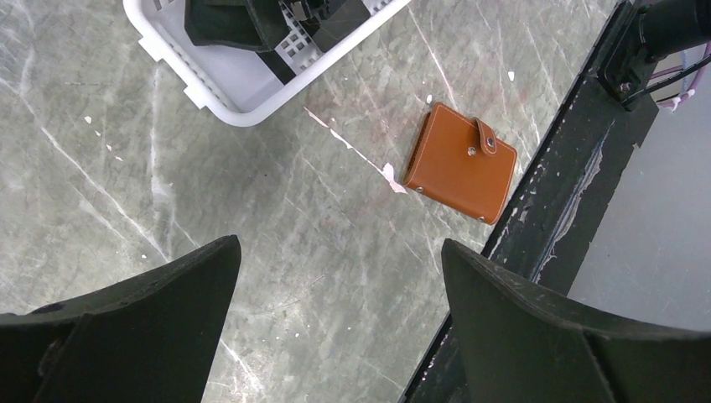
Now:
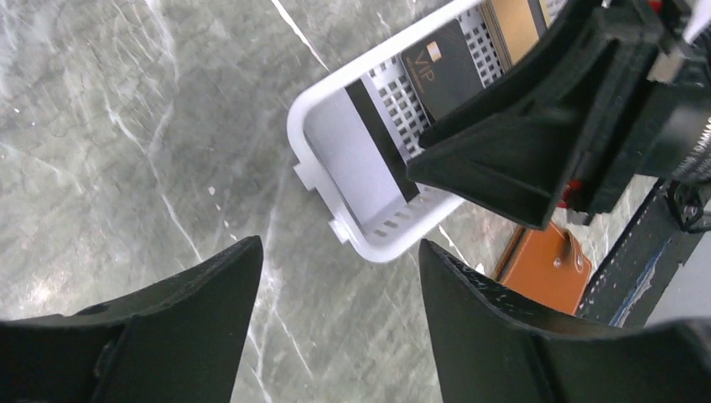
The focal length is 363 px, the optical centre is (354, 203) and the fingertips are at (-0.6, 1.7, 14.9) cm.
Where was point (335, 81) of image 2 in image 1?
out of view
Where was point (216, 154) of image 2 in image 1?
[85, 87]
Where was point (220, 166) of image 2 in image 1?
[91, 97]
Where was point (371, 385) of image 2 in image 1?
[293, 287]
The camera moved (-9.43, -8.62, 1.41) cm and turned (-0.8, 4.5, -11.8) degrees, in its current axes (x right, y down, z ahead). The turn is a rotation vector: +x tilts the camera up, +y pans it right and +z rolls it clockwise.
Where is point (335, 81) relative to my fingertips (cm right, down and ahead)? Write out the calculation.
In image 1: out of view, so can't triangulate
Depth by eye ≈ 18.6 cm
Right of the camera = (x − centre x) × depth ÷ focal length = (335 − 354) × 18.6 ÷ 363 = -1.0 cm
Down from the camera = (y − centre y) × depth ÷ focal length = (81 − 203) × 18.6 ÷ 363 = -6.3 cm
From the fingertips = (right, down, depth) − fingertips = (-1.0, -6.3, 18.6) − (-0.6, 1.7, 14.9) = (-0.4, -8.0, 3.7) cm
Would closing now pinch that exact spot? no
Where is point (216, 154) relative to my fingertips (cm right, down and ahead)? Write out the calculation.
In image 1: (85, 87)
Lens distortion: small
With the camera's turn undone = (85, 87) rotated by (0.8, -4.5, 11.8) degrees = (69, 15)
Shift in x = 69 − 216 = -147 px
Pixels from centre = 69 − 354 = -285 px
Depth = (focal length × move right − pixels from centre × move ahead) ÷ shift = (363 × (-9.43) − (-285) × 1.41) ÷ (-147) = (-3423.09 − (-401.85)) ÷ (-147) = -3021.24 ÷ (-147) = 20.6 cm
Right of the camera = (x − centre x) × depth ÷ focal length = (216 − 354) × 20.6 ÷ 363 = -7.8 cm
Down from the camera = (y − centre y) × depth ÷ focal length = (154 − 203) × 20.6 ÷ 363 = -2.8 cm
From the fingertips = (right, down, depth) − fingertips = (-7.8, -2.8, 20.6) − (-0.6, 1.7, 14.9) = (-7.2, -4.5, 5.7) cm
Would closing now pinch that exact spot? no
